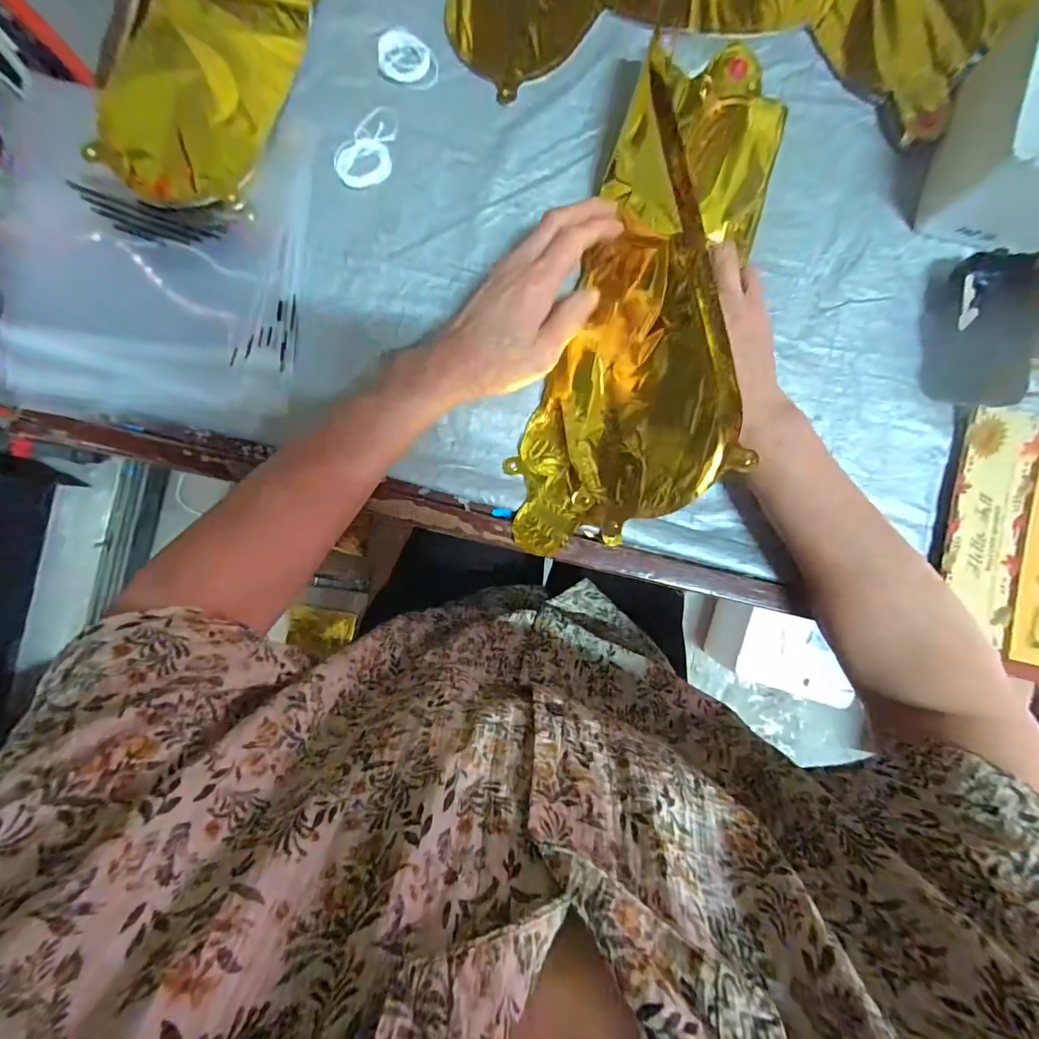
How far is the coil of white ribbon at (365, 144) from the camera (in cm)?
37.4
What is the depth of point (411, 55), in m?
0.372
